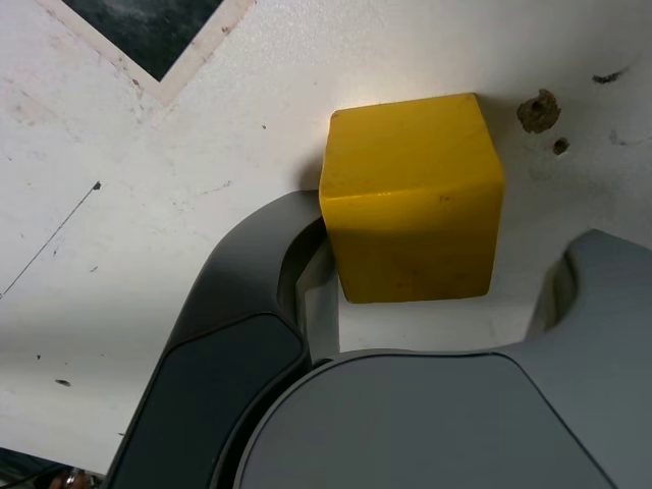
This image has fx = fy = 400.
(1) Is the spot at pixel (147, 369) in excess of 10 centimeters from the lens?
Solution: Yes
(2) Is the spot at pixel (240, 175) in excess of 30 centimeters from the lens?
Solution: No
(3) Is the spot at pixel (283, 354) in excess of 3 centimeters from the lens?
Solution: Yes
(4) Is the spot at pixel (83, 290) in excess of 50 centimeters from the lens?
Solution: No
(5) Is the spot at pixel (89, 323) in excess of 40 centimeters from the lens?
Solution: No
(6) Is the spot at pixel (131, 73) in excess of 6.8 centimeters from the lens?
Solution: Yes
